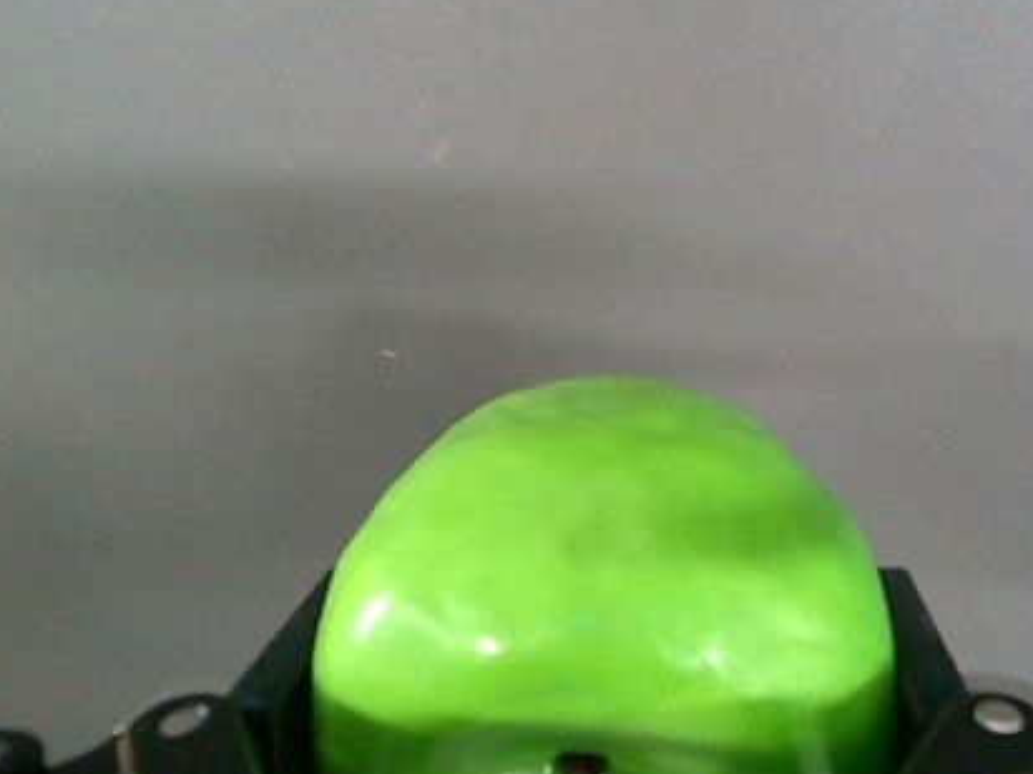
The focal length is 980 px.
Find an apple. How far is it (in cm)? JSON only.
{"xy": [601, 644], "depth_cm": 12.1}
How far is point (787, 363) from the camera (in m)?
0.292
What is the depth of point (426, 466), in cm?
14.4
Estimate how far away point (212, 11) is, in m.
0.271
